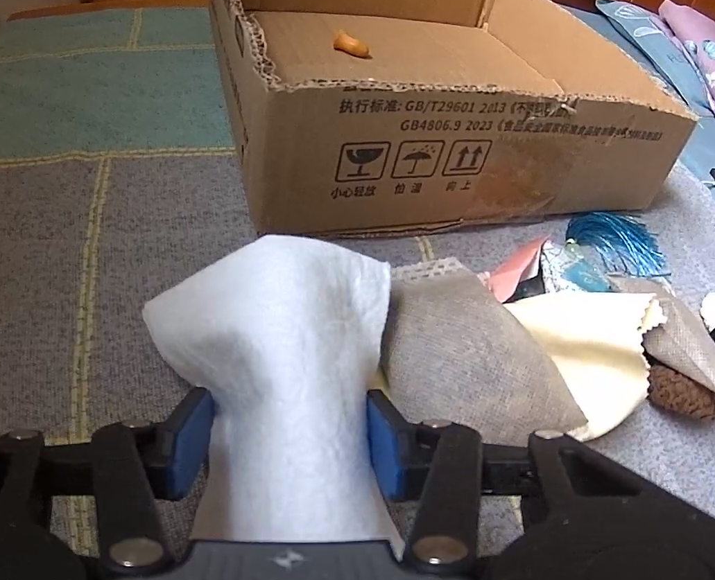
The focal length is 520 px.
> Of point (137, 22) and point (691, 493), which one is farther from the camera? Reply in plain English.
Point (137, 22) lies farther out.
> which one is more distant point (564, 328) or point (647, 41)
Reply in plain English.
Point (647, 41) is more distant.
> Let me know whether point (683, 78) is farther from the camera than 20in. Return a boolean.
true
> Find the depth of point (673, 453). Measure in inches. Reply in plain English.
I'd say 7.7in.
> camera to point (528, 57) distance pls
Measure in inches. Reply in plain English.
It's 15.0in away.
